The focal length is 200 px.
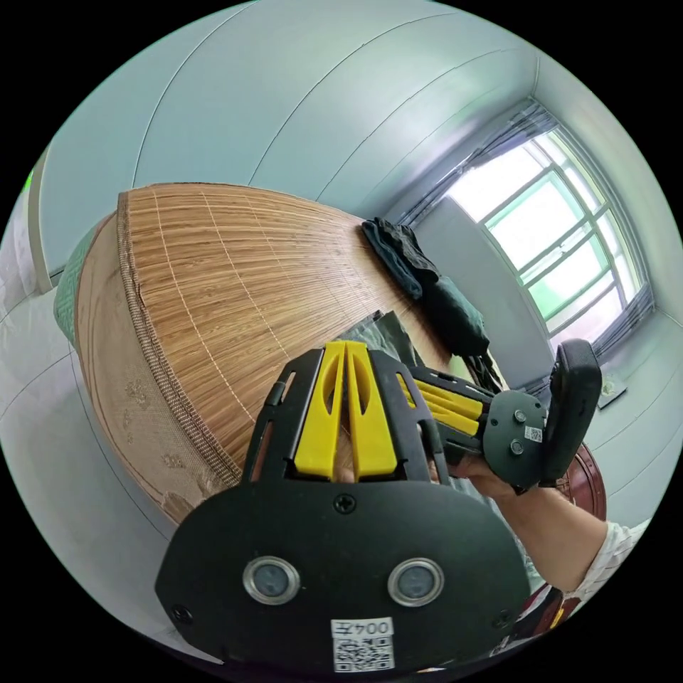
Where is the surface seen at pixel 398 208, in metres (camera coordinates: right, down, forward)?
(0.672, -1.665, 2.049)

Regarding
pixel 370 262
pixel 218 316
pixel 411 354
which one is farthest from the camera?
pixel 370 262

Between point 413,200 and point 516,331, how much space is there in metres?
2.010

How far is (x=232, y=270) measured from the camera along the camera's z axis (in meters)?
0.221

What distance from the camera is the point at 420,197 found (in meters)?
1.867

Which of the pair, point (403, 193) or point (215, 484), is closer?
point (215, 484)

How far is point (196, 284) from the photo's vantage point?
180 mm

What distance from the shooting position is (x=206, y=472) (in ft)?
0.391

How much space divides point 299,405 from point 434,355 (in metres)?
0.539

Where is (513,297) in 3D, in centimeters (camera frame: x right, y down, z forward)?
(202.6, -58.3, 184.8)

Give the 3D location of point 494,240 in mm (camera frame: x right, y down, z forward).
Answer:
(1753, -1238, 1749)

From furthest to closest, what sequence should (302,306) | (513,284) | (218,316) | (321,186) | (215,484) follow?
(513,284), (321,186), (302,306), (218,316), (215,484)

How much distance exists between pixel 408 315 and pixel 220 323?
49.7 centimetres

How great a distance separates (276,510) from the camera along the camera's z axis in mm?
43

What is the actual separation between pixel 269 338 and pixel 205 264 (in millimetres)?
122

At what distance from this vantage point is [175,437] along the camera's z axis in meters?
0.118

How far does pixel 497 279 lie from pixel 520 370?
1.226m

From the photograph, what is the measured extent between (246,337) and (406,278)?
55.7cm

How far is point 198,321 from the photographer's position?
16.8 cm

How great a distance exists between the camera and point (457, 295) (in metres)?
0.687

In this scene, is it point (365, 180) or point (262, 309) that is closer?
point (262, 309)

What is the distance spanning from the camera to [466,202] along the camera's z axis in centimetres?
176.7

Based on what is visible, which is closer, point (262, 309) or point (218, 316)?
point (218, 316)
